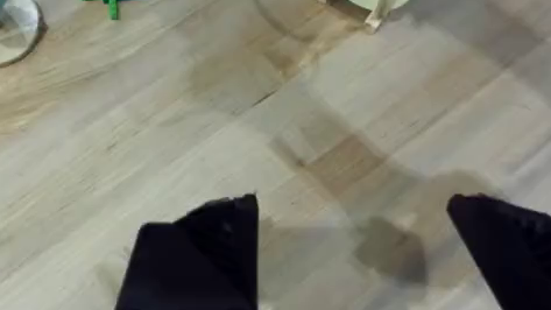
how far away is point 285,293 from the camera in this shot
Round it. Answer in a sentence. The distance between the lens and point 285,293 is 42 cm.
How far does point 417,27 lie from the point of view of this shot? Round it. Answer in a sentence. The range from the camera to point 417,27 is 50 cm.
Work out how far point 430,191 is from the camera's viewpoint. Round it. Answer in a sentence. The range from the camera to point 430,191 is 45 cm.
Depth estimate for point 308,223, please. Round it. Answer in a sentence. Seen from the camera, point 308,223 lies at a depth of 44 cm.
